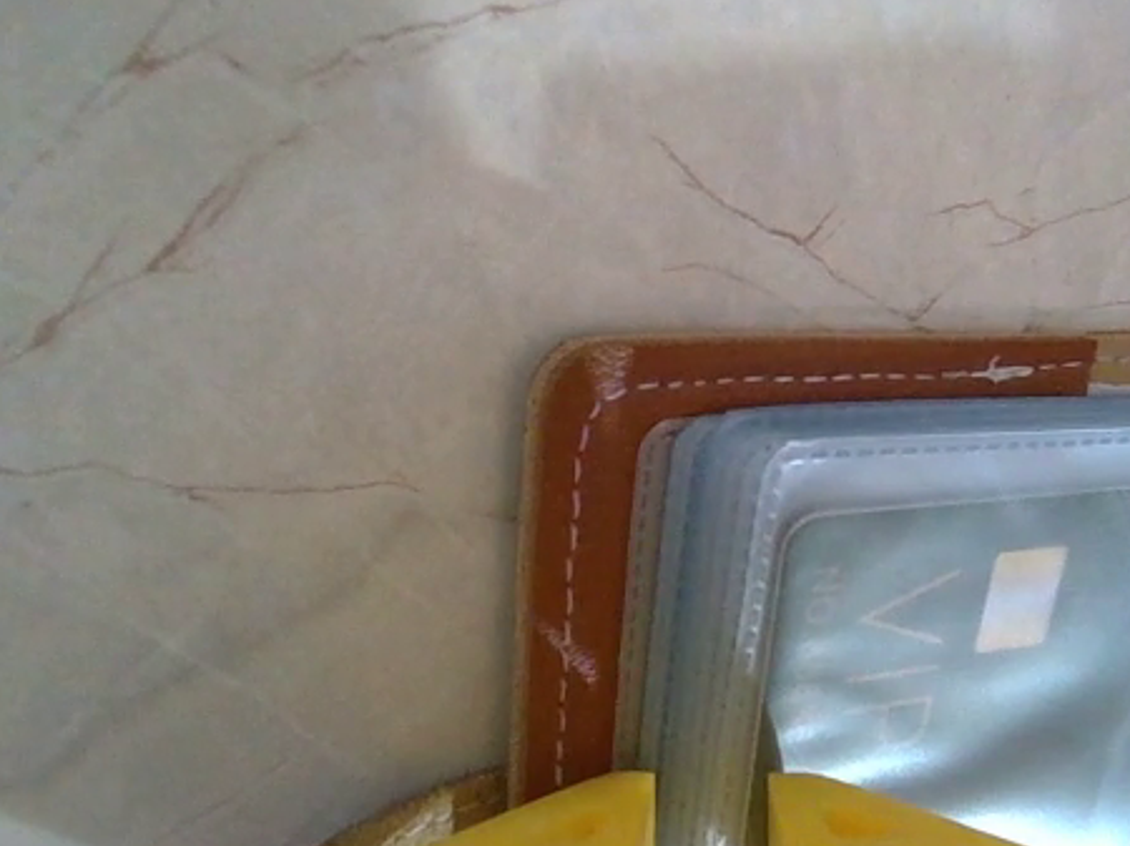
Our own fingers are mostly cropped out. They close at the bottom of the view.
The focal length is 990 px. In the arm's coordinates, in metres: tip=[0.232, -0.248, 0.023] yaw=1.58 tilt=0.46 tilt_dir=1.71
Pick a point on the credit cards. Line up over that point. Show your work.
Credit cards: at (993, 648)
Spot straight below the gripper: (709, 823)
Error right in the image ~ 0.028 m
Error up in the image ~ 0.013 m
Image right, in the arm's axes = (cos(yaw), sin(yaw)) = (cos(1.58), sin(1.58)) = (-0.009, 1.000)
Image up, in the arm's axes = (-sin(yaw), cos(yaw)) = (-1.000, -0.009)
Move = error right * image right + error up * image up = 0.028 * (-0.009, 1.000) + 0.013 * (-1.000, -0.009) = (-0.013, 0.028) m
Goal = tip + move = (0.232, -0.248) + (-0.013, 0.028) = (0.219, -0.220) m
Distance to move = sqrt((-0.013)**2 + 0.028**2) = 0.031 m
Lined up before moving (within 0.02 m)? 0.031 >= 0.02, so no
